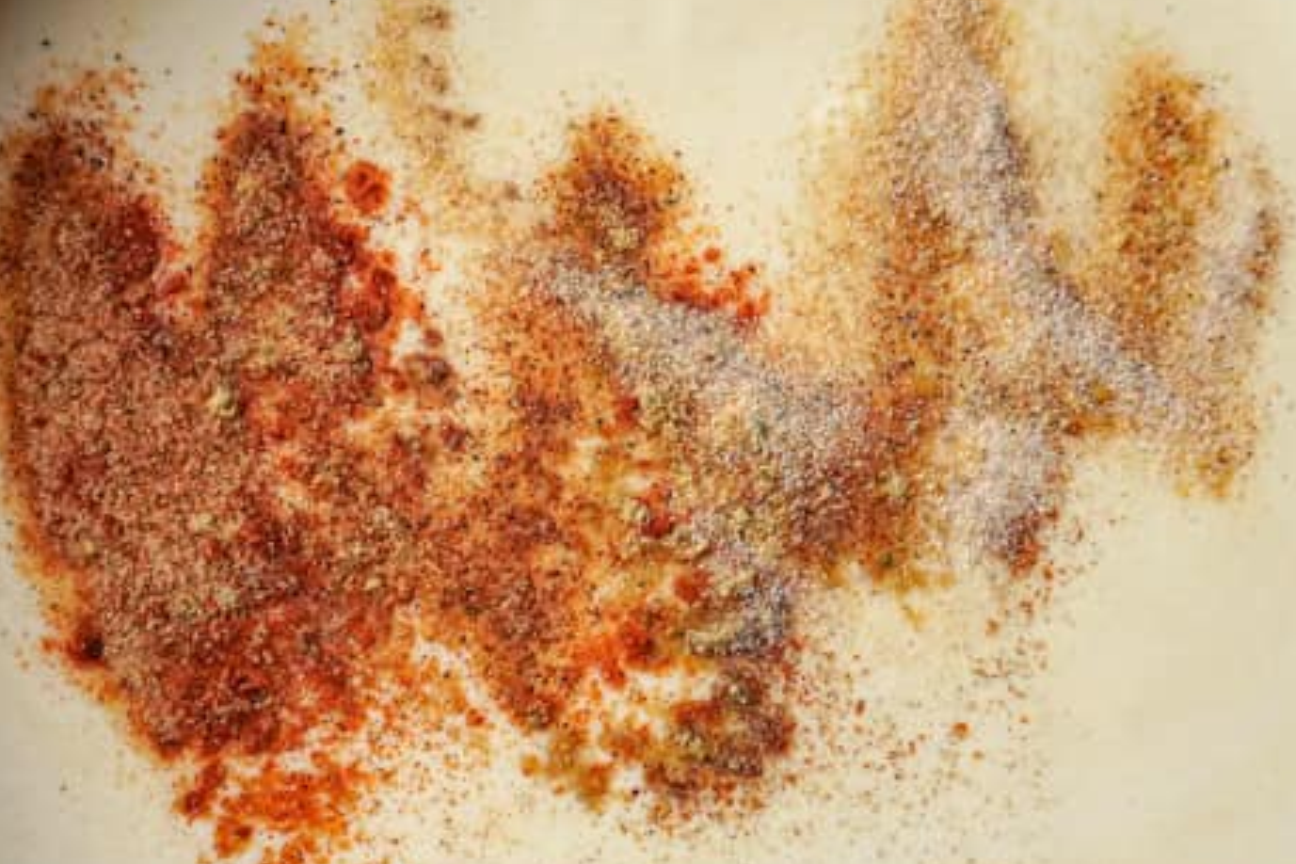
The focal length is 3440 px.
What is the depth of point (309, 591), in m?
0.353
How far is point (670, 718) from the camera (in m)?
0.355
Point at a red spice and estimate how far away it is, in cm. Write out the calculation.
Position in the image: (580, 416)
Endpoints: (26, 509), (1263, 300)
Size in the image = sqrt((1263 - 26)^2 + (509 - 300)^2) = 1255 px
True size: about 13.0 cm
Depth = focal length * true size / size in the image = 3440 * 13.0 / 1255 = 35.6 cm
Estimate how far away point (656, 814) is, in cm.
35.5
